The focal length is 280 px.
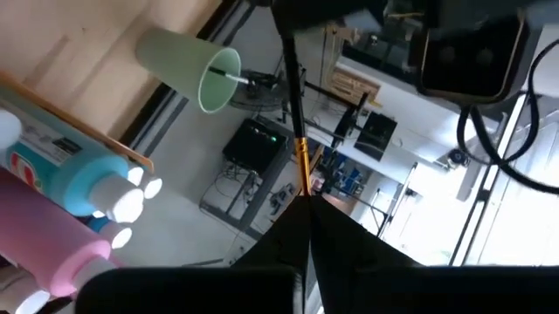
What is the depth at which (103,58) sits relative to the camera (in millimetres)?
306

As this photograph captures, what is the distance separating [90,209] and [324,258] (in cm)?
18.8

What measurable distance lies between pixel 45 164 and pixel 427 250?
3.882 m

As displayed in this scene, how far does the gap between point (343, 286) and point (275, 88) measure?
6.355 ft

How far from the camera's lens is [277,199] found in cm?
387.6

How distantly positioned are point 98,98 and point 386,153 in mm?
3625

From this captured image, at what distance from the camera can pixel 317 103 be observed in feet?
12.524

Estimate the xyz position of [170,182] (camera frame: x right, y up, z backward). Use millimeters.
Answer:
(-899, -201, -2208)

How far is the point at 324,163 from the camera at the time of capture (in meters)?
3.435

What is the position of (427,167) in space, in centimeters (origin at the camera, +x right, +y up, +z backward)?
(176.8, -12.5, -353.2)

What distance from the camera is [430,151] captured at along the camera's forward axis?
3.468 m

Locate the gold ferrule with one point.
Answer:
(301, 164)

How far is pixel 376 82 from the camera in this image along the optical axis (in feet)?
11.024

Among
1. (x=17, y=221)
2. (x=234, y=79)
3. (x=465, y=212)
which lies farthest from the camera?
(x=465, y=212)

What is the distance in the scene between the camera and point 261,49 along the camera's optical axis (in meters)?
2.505

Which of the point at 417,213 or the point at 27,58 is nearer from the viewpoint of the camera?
the point at 27,58

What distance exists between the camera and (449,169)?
343.3cm

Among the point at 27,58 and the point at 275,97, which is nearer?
the point at 27,58

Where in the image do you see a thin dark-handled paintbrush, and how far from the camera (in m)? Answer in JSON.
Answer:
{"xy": [293, 87], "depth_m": 0.107}
